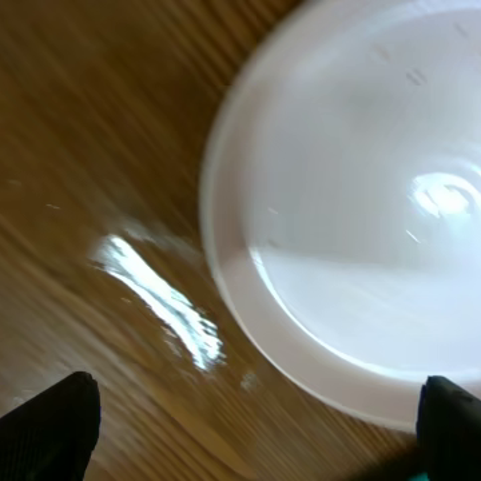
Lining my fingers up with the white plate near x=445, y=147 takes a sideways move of 76 millimeters to the right.
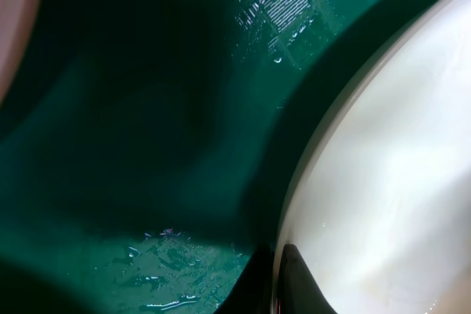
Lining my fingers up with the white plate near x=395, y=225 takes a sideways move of 47 millimeters to the right.
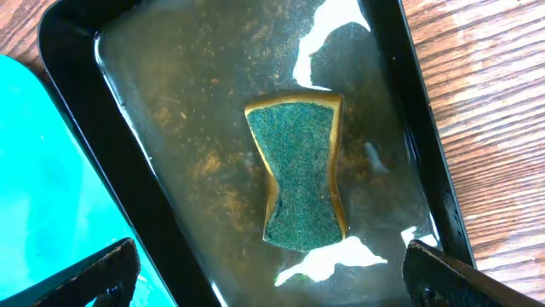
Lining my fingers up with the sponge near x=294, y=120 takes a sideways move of 13 millimeters to the right.
